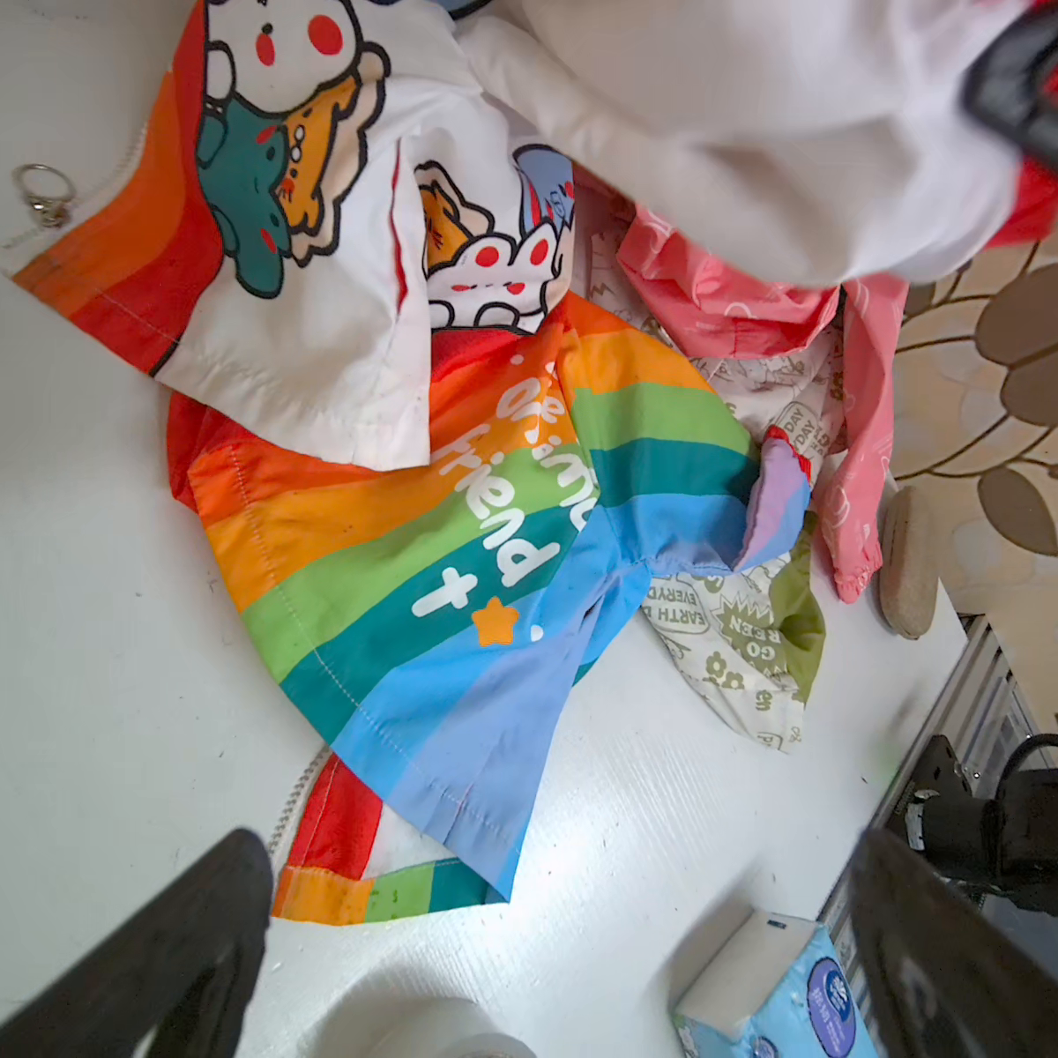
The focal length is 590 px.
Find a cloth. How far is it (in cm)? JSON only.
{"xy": [432, 592], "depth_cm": 31.4}
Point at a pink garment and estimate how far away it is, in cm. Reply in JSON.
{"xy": [732, 317], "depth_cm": 45.2}
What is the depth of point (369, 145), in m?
0.234
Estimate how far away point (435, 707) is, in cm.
30.8
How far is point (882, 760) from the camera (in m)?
0.546
